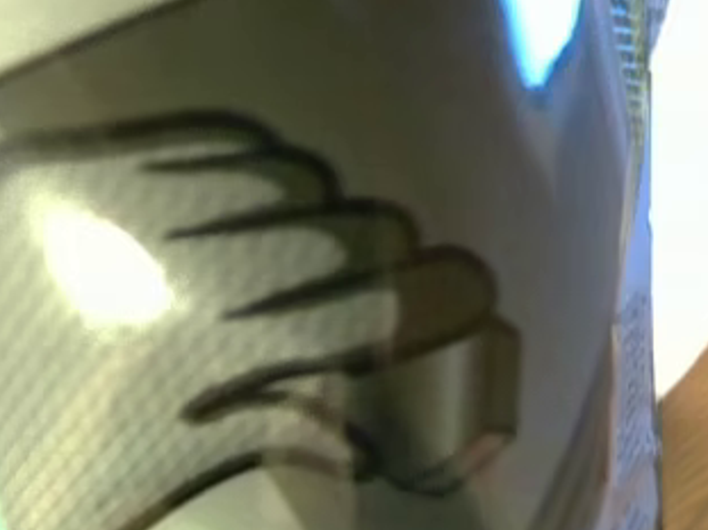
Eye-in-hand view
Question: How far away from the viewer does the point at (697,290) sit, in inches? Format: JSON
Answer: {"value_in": 14.2}

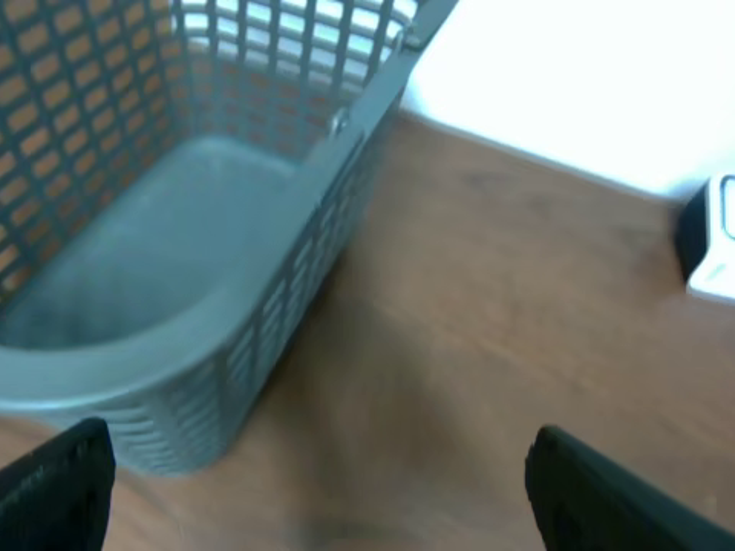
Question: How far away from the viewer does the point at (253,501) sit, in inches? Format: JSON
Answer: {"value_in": 14.9}

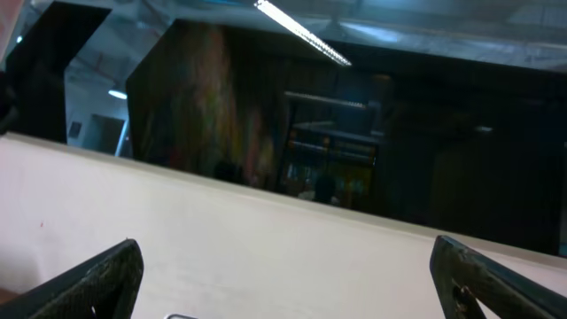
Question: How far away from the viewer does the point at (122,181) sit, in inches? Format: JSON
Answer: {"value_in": 28.4}

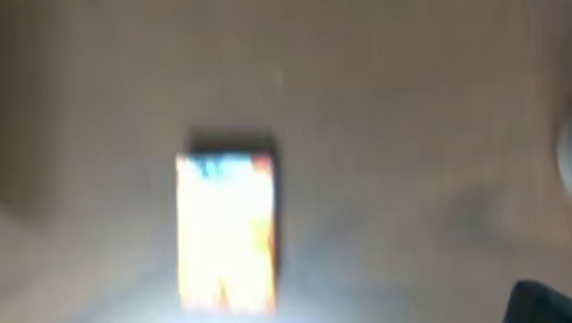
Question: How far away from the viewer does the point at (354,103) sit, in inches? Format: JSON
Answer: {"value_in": 15.7}

